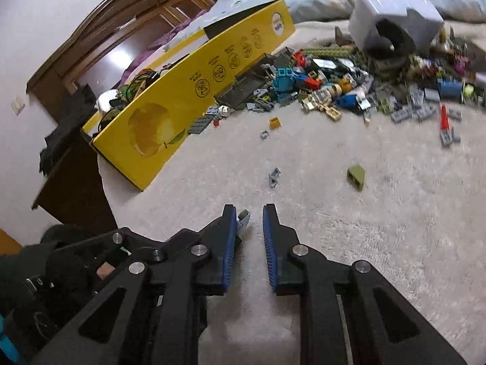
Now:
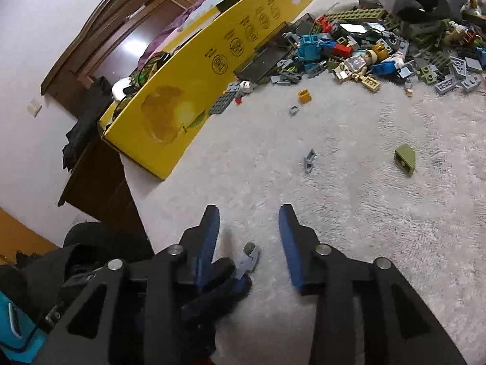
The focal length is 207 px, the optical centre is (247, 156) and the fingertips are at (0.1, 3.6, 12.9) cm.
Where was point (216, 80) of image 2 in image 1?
[198, 102]
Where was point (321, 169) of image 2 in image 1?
[284, 185]
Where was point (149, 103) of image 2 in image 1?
[135, 117]
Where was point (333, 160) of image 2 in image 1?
[294, 178]
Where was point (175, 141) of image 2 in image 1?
[156, 155]
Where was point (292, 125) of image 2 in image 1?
[261, 147]
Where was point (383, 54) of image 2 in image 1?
[347, 88]
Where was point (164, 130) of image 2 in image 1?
[146, 144]
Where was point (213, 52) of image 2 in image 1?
[198, 76]
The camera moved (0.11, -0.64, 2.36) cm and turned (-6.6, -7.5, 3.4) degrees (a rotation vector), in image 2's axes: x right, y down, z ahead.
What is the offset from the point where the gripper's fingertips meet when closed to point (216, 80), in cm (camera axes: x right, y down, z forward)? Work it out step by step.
Match in image 1: (198, 102)
Lens distortion: small
With the camera's turn undone = (198, 102) rotated by (6.6, 7.5, -3.4) degrees = (221, 80)
Disparity in x = 221 - 216 = 5 px, too small to triangulate
Estimated depth ≈ 25.3 cm
Right of the camera ≈ -4.0 cm
Down from the camera ≈ -9.8 cm
Offset = (right, down, depth) - fingertips = (-4.0, -9.8, 25.3) - (0.1, 3.6, 12.9) = (-4.1, -13.4, 12.4) cm
Between the fingers? no
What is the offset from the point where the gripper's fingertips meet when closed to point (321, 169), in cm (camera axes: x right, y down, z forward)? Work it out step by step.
Match in image 1: (284, 185)
Lens distortion: small
With the camera's turn undone = (284, 185) rotated by (6.6, 7.5, -3.4) degrees = (313, 158)
Disparity in y = 158 - 169 = -11 px
Pixels from centre = 158 - 156 = 2 px
Depth = (focal length × move down - pixels from centre × move ahead) / disparity = (207 × (-0.64) - 2 × 2.36) / (-11) = (-132.48 - 4.72) / (-11) = -137.2 / (-11) = 12.5 cm
Right of the camera ≈ 4.7 cm
Down from the camera ≈ 0.9 cm
Offset = (right, down, depth) - fingertips = (4.7, 0.9, 12.5) - (0.1, 3.6, 12.9) = (4.6, -2.7, -0.4) cm
Between the fingers? no
